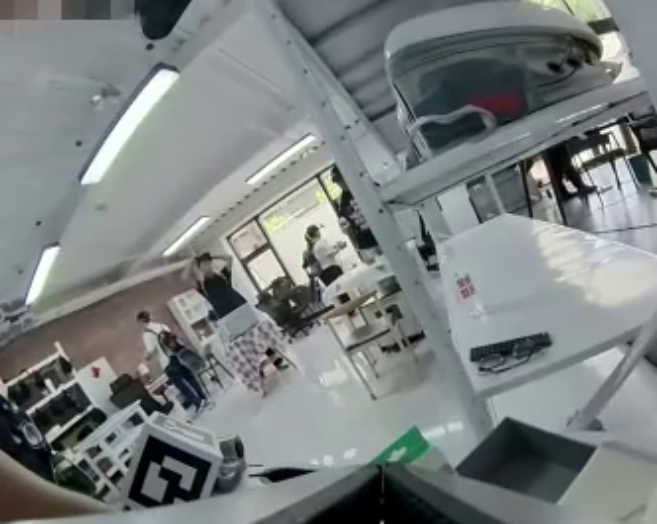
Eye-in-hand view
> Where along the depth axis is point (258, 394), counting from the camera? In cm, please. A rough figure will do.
332 centimeters.
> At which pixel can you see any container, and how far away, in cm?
(529, 457), 24 centimeters
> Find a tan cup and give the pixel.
Not visible.
